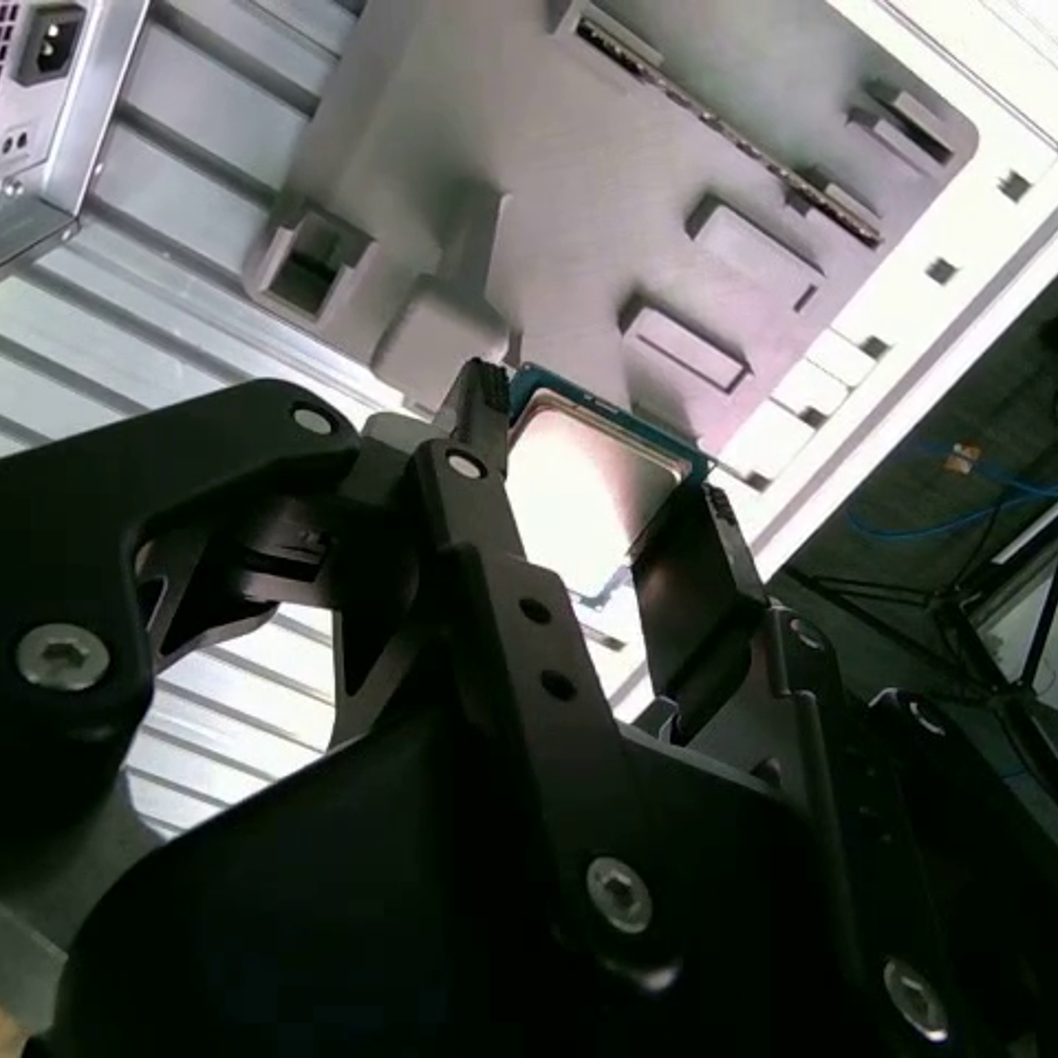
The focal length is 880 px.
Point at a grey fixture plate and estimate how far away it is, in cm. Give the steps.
Position in the image: (452, 93)
Edge pixels: (319, 114), (885, 255)
Size in the image = √((885 − 319)² + (255 − 114)²) = 583 px
Actual size ≈ 22.9 cm
Distance from the camera = focal length × actual size / size in the image = 880 × 22.9 / 583 = 34.6 cm
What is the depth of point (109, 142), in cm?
33.4
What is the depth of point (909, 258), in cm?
35.9
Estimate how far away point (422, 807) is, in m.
0.072
